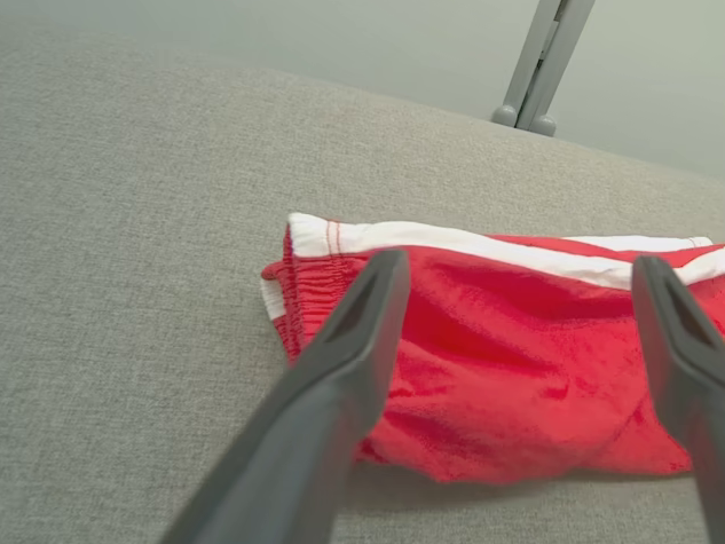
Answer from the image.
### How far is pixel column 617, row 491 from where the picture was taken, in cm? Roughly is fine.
24 centimetres

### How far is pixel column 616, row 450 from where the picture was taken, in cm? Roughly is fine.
24 centimetres

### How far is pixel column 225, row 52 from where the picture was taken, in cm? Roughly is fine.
84 centimetres

